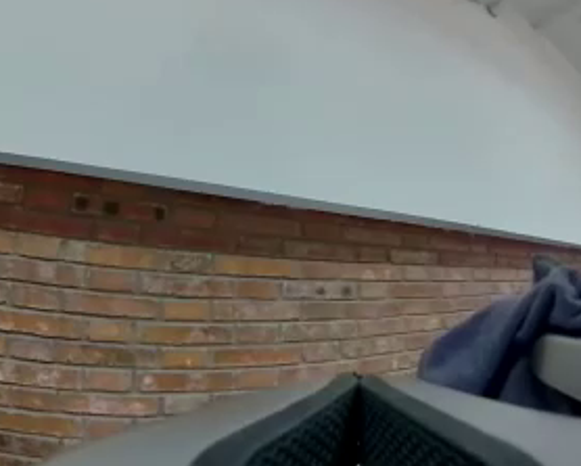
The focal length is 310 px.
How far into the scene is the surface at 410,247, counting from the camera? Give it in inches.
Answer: 41.3 in
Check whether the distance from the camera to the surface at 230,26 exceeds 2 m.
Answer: no
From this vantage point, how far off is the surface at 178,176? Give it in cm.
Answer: 70.0 cm
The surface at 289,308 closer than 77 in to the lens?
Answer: yes
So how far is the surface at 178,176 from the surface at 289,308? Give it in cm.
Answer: 44.9 cm
